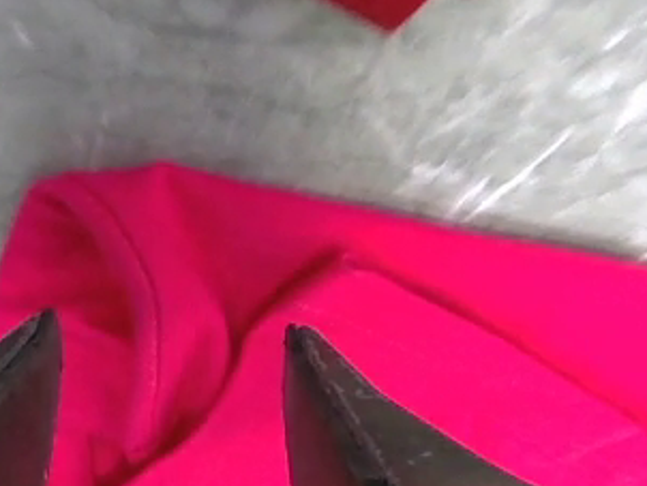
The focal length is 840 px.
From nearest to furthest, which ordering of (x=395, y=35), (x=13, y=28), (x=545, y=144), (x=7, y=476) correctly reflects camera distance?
(x=7, y=476) → (x=13, y=28) → (x=395, y=35) → (x=545, y=144)

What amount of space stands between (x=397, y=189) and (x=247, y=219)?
0.04 metres

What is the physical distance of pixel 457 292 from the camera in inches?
8.40

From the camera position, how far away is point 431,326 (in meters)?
0.21

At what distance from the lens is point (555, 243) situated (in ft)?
0.73

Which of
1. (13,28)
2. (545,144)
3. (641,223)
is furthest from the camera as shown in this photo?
(641,223)

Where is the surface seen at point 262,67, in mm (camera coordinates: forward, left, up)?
(176, 13, 37)

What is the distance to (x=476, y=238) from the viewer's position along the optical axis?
0.684 ft

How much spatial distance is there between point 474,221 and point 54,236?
0.333 ft

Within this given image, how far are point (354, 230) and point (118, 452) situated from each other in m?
0.08

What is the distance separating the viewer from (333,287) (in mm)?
197

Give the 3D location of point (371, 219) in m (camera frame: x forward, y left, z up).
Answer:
(0.197, -0.011, 0.005)

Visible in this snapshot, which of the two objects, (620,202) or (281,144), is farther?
(620,202)

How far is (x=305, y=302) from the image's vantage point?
0.20 meters

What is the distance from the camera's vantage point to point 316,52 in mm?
178

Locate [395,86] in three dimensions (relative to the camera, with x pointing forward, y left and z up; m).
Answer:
(0.188, -0.015, 0.034)

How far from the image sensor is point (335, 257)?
0.20 metres

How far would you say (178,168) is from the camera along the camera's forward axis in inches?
7.04

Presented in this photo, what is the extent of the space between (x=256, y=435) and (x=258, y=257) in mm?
49

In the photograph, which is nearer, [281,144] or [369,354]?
[281,144]

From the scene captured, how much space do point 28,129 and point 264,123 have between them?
5.0 cm

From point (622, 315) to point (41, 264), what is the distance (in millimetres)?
151

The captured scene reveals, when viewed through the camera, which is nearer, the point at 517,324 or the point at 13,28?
the point at 13,28
